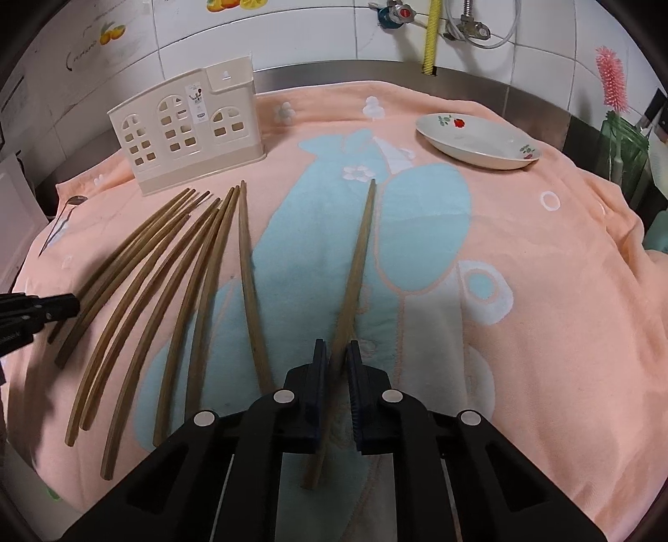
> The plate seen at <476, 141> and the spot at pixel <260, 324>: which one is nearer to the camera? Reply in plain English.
Of the plate seen at <476, 141> and the spot at pixel <260, 324>, the one in front from the camera's view is the spot at pixel <260, 324>.
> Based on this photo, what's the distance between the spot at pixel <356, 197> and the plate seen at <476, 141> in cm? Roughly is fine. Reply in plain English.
The segment joining the spot at pixel <356, 197> and the plate seen at <476, 141> has a length of 25 cm.
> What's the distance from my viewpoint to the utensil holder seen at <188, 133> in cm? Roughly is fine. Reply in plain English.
In camera coordinates, the utensil holder seen at <188, 133> has a depth of 23 cm.
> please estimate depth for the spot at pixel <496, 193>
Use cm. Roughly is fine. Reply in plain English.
In camera coordinates, the spot at pixel <496, 193> has a depth of 22 cm.
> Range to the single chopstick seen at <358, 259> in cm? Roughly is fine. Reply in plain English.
The camera depth at the single chopstick seen at <358, 259> is 17 cm.
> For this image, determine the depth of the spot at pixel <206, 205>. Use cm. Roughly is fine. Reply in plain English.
The camera sees the spot at pixel <206, 205> at a depth of 23 cm.
